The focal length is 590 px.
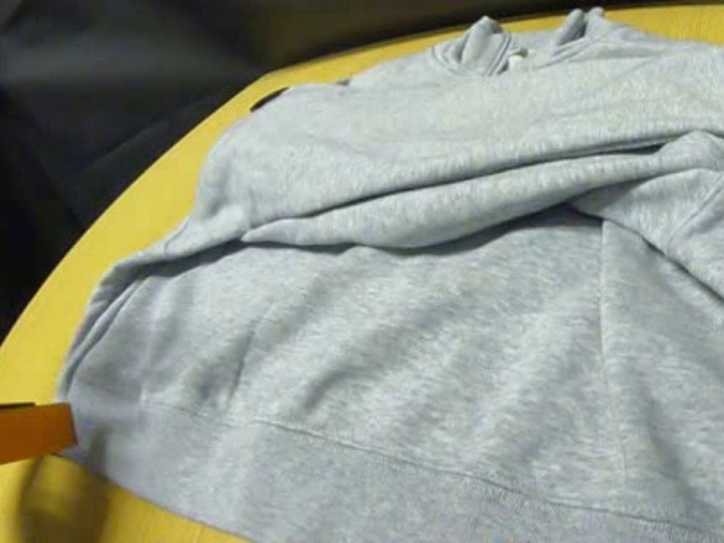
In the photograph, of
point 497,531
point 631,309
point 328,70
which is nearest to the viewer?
point 497,531

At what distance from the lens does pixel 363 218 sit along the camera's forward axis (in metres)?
0.290

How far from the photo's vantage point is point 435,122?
334 mm

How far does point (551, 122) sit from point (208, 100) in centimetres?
67.1

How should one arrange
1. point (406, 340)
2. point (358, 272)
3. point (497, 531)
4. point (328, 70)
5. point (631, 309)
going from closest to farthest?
point (497, 531) < point (631, 309) < point (406, 340) < point (358, 272) < point (328, 70)

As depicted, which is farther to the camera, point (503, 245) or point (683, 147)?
point (503, 245)

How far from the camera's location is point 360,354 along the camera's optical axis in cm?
24.5

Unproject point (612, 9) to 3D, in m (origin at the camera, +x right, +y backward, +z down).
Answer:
(0.211, -0.479, -0.301)

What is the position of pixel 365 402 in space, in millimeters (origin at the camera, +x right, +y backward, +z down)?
(-1, -224, 57)

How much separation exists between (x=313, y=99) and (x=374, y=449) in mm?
310

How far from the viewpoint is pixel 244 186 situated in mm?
358

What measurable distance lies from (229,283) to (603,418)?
24.4 cm

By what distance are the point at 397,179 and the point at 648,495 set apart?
0.652 feet

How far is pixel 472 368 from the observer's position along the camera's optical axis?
0.697 feet

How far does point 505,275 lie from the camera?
0.790ft

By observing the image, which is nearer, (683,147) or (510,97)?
(683,147)

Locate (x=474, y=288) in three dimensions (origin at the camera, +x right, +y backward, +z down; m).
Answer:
(0.049, -0.244, 0.008)

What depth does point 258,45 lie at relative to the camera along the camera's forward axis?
72.9 cm

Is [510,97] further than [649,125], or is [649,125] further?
[510,97]

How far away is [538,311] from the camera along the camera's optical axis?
0.218 metres

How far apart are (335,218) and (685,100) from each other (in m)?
0.193

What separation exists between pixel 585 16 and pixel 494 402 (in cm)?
38.8

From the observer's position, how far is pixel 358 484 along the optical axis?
7.77 inches
